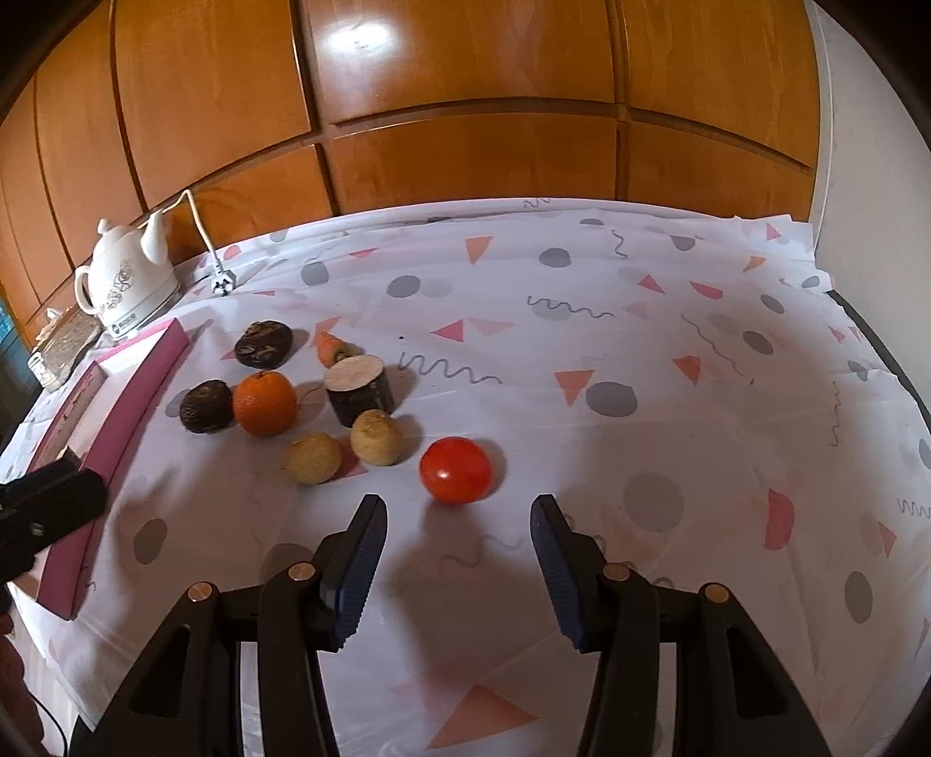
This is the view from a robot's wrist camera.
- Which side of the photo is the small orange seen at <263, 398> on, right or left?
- Left
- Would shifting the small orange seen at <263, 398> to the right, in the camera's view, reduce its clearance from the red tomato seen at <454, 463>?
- Yes
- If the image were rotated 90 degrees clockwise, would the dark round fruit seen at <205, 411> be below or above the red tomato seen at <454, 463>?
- Above
